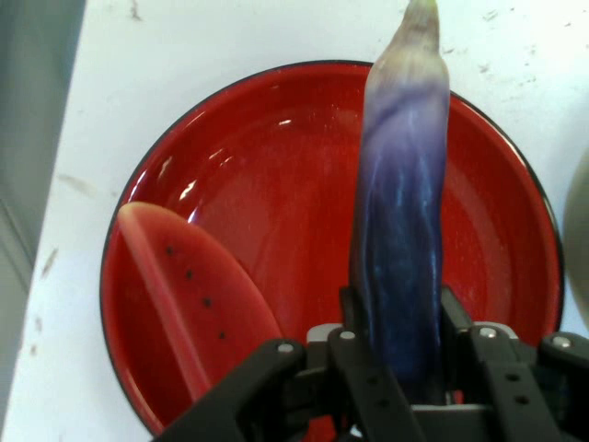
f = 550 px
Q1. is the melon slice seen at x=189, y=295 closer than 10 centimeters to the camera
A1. no

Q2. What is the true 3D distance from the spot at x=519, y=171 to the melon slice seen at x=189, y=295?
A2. 17.8 centimeters

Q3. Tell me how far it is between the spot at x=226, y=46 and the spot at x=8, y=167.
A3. 40.9 centimeters

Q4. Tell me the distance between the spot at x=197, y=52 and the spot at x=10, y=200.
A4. 38.7 centimeters

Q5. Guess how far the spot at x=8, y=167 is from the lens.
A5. 66.1 centimeters

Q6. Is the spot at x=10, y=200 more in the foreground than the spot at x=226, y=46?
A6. no

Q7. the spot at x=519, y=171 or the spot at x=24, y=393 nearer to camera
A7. the spot at x=519, y=171

